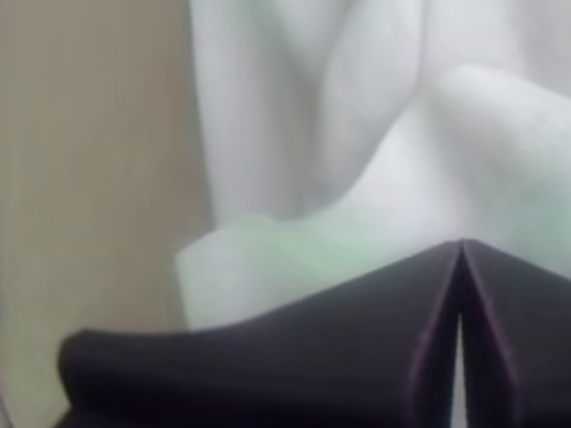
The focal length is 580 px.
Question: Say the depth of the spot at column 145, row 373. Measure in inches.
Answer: 1.8

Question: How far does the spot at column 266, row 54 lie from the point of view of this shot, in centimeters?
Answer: 18.7

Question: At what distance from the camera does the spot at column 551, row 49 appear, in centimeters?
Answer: 13.0

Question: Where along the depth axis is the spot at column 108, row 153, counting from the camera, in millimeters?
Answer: 236

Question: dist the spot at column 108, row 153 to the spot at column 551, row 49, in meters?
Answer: 0.178

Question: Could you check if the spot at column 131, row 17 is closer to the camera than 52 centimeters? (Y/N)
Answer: Y

